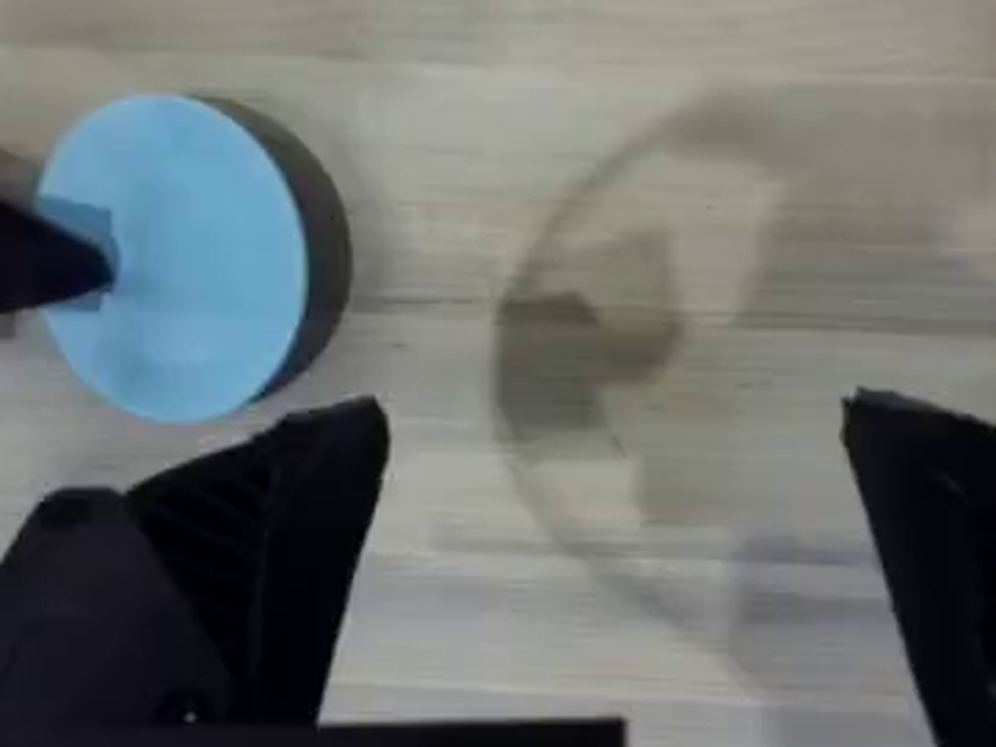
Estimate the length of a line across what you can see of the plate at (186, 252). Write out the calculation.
Physical span: about 11.1 cm
Edges: (180, 95), (210, 416)
Span in pixels = sqrt((210 - 180)^2 + (416 - 95)^2) = 322 px
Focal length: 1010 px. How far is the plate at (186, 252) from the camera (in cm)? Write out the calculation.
Depth = focal length * physical span / span in pixels = 1010 * 11.1 / 322 = 34.8 cm
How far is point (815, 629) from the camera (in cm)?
38.1
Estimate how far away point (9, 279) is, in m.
0.314
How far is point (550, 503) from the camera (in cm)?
37.8
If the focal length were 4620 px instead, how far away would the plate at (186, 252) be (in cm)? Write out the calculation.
Depth = focal length * physical span / span in pixels = 4620 * 11.1 / 322 = 159.3 cm
